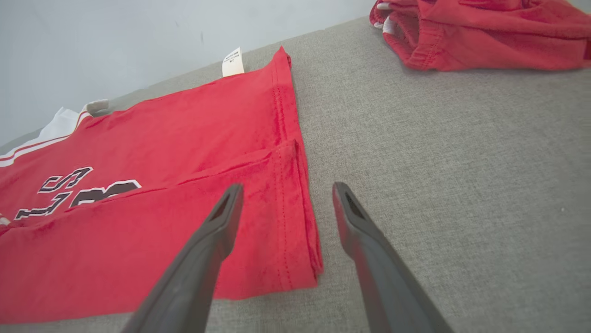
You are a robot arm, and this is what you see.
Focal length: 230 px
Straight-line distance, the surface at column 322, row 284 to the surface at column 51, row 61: 0.69 metres.
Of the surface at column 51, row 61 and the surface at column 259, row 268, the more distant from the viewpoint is the surface at column 51, row 61.
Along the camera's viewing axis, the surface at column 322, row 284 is 0.12 metres out.
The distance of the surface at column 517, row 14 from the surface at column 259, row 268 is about 0.26 metres.
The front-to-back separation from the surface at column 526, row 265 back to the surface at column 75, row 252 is 0.06 metres.
